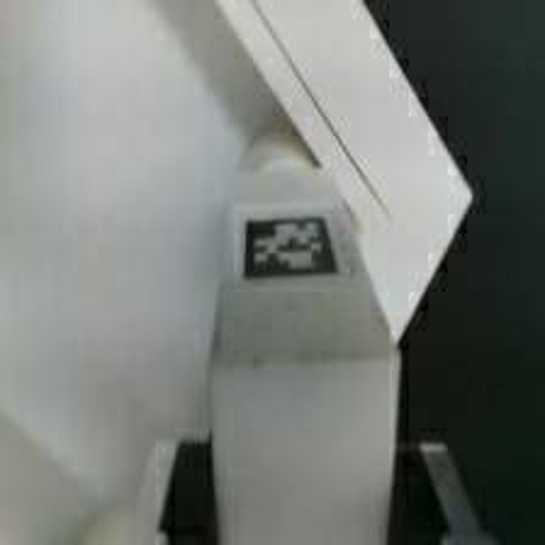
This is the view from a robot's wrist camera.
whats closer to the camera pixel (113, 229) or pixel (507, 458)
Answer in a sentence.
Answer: Looking at pixel (113, 229) and pixel (507, 458), the camera sits closer to pixel (113, 229).
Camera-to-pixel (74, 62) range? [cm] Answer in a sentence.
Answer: The camera's distance to pixel (74, 62) comes out to 13.5 centimeters.
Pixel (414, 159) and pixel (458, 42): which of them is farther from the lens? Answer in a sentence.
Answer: Between pixel (414, 159) and pixel (458, 42), the more distant from the lens is pixel (458, 42).
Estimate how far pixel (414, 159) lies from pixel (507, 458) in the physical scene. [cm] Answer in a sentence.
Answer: Going straight from pixel (507, 458) to pixel (414, 159) covers 11.9 centimeters.
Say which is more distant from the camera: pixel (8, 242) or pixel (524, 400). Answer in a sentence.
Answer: Comparing pixel (524, 400) and pixel (8, 242), the more distant object is pixel (524, 400).
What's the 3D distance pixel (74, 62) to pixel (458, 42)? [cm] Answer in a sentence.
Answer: distance from pixel (74, 62) to pixel (458, 42) is roughly 14.1 centimeters
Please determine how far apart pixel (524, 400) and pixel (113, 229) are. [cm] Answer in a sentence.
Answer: A string stretched from pixel (524, 400) to pixel (113, 229) would measure 19.1 centimeters.
